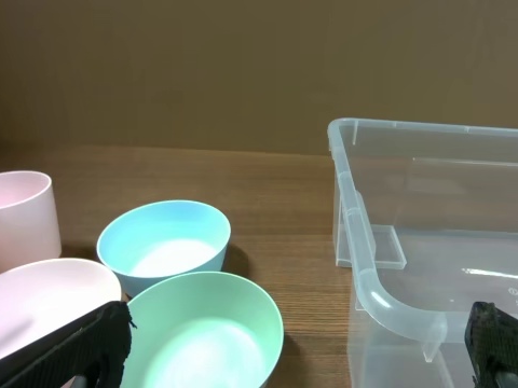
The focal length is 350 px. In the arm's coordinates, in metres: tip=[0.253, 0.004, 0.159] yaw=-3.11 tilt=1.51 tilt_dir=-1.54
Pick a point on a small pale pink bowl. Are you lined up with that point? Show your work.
Small pale pink bowl: at (35, 298)
Spot straight below the gripper: below the picture
Offset right in the picture ≈ -0.211 m
Offset up in the picture ≈ 0.141 m
Picture right, in the arm's axes = (cos(yaw), sin(yaw)) = (cos(-3.11), sin(-3.11)) = (-1.000, -0.032)
Picture up, in the arm's axes = (-sin(yaw), cos(yaw)) = (0.032, -1.000)
Move = offset right × picture right + offset up × picture up = -0.211 × (-1.000, -0.032) + 0.141 × (0.032, -1.000) = (0.216, -0.134) m
Target = tip + move = (0.253, 0.004) + (0.216, -0.134) = (0.469, -0.130) m
Distance to move = √(0.216² + (-0.134)²) = 0.254 m
Lined up (within 0.02 m)? 0.254 ≥ 0.02, so no
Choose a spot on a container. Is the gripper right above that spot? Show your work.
Container: at (490, 215)
Spot straight below the gripper: below the picture
Offset right in the picture ≈ 0.236 m
Offset up in the picture ≈ 0.288 m
Picture right, in the arm's axes = (cos(yaw), sin(yaw)) = (cos(-3.11), sin(-3.11)) = (-1.000, -0.032)
Picture up, in the arm's axes = (-sin(yaw), cos(yaw)) = (0.032, -1.000)
Move = offset right × picture right + offset up × picture up = 0.236 × (-1.000, -0.032) + 0.288 × (0.032, -1.000) = (-0.227, -0.296) m
Target = tip + move = (0.253, 0.004) + (-0.227, -0.296) = (0.026, -0.292) m
Distance to move = √((-0.227)² + (-0.296)²) = 0.373 m
Lined up (within 0.02 m)? 0.373 ≥ 0.02, so no
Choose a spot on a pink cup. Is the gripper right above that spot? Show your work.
Pink cup: at (25, 210)
Spot straight below the gripper: below the picture
Offset right in the picture ≈ -0.233 m
Offset up in the picture ≈ 0.187 m
Picture right, in the arm's axes = (cos(yaw), sin(yaw)) = (cos(-3.11), sin(-3.11)) = (-1.000, -0.032)
Picture up, in the arm's axes = (-sin(yaw), cos(yaw)) = (0.032, -1.000)
Move = offset right × picture right + offset up × picture up = -0.233 × (-1.000, -0.032) + 0.187 × (0.032, -1.000) = (0.239, -0.180) m
Target = tip + move = (0.253, 0.004) + (0.239, -0.180) = (0.492, -0.176) m
Distance to move = √(0.239² + (-0.180)²) = 0.299 m
Lined up (within 0.02 m)? 0.299 ≥ 0.02, so no
